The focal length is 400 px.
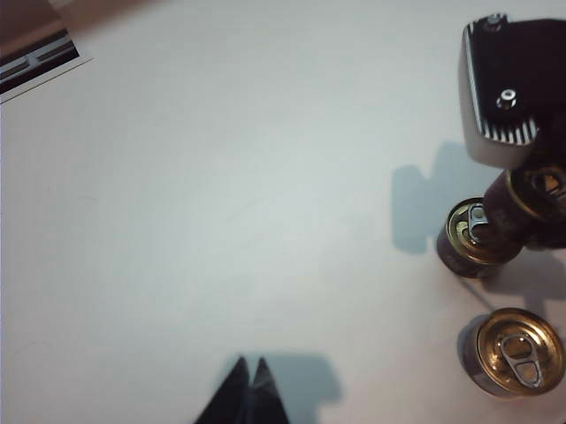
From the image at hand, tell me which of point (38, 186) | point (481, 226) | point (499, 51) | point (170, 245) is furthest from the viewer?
point (38, 186)

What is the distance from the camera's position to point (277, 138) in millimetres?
399

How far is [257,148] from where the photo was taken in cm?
39.6

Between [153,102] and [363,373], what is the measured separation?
0.345m

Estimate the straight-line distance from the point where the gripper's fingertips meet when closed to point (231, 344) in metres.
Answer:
0.231

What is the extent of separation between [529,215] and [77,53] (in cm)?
51.2

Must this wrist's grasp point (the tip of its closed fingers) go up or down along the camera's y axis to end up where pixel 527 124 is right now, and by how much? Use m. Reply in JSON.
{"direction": "up", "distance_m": 0.076}

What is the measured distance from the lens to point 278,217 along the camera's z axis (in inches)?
14.14

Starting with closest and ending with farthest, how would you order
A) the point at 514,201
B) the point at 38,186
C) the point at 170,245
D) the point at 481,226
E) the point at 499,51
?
the point at 499,51 < the point at 514,201 < the point at 481,226 < the point at 170,245 < the point at 38,186

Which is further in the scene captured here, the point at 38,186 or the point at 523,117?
the point at 38,186

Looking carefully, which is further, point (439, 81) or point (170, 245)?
point (439, 81)

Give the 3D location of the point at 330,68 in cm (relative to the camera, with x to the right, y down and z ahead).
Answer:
(4.3, -15.6, 43.2)

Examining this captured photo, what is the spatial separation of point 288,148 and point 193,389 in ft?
0.743

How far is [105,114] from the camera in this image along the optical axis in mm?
439

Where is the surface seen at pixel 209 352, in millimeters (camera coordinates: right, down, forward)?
(-63, 109, 313)

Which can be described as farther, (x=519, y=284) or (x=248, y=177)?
(x=248, y=177)

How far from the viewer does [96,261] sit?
359 mm

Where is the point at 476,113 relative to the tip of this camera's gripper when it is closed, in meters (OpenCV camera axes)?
(0.091, -0.082, 0.082)

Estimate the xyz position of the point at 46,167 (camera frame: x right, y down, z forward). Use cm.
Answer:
(-25.1, -4.7, 41.5)

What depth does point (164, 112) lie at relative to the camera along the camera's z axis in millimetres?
431

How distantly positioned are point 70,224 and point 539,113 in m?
0.380

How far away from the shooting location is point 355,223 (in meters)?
0.348

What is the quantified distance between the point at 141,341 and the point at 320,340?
0.143m

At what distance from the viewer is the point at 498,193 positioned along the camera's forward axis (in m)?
0.251

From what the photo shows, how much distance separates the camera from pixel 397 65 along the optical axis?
0.423m

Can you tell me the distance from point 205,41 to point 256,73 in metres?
0.085

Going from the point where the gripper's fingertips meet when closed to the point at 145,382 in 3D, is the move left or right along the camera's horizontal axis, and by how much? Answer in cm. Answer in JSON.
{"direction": "left", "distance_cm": 10.1}
